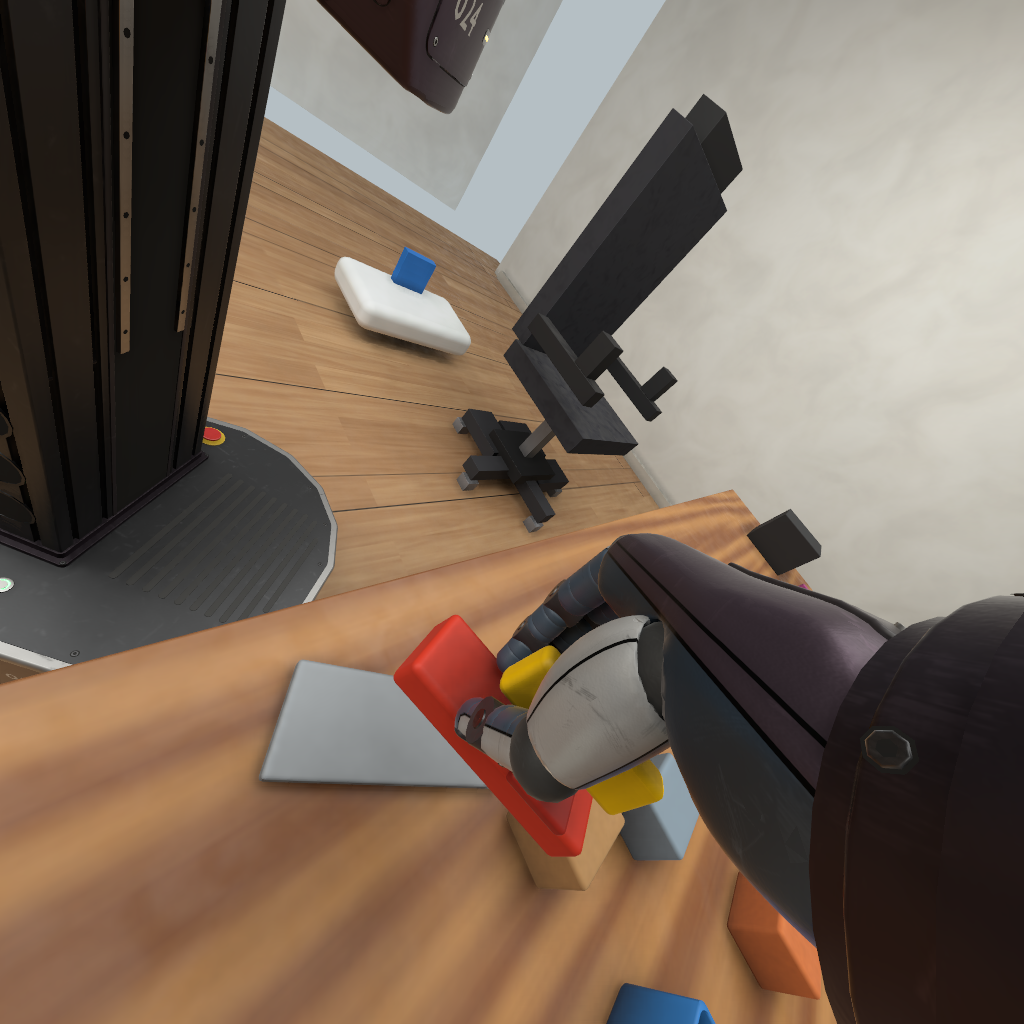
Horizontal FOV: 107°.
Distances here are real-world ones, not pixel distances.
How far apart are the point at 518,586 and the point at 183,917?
0.823 ft

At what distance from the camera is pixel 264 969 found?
13.9 cm

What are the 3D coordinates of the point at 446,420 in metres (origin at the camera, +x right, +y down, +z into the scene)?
(-0.306, -0.428, 1.754)

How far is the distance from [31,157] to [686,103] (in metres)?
3.72

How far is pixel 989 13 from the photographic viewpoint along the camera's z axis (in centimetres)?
173.0

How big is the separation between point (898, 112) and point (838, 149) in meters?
0.24

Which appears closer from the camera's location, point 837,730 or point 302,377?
point 837,730

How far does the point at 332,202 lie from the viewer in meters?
2.31

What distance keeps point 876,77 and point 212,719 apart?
3.62 metres

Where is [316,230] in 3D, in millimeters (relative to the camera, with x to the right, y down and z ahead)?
(-1040, -1497, 1996)

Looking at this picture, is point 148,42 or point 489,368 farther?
point 489,368

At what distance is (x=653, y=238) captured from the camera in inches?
49.62

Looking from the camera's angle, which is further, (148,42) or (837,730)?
(148,42)

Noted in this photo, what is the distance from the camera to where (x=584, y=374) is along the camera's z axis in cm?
116.6

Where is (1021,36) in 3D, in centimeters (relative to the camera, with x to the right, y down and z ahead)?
(228.4, -213.1, 168.2)

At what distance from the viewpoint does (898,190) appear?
77.24 inches

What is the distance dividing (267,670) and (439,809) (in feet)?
0.39

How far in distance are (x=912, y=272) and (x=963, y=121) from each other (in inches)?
25.73

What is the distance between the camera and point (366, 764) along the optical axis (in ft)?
0.61

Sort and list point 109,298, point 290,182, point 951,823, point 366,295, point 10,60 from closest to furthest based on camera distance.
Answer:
point 951,823
point 10,60
point 109,298
point 366,295
point 290,182

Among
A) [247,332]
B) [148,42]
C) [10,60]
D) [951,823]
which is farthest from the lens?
[247,332]

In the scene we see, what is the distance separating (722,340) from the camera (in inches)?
99.78

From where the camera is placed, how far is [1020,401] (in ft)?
5.84
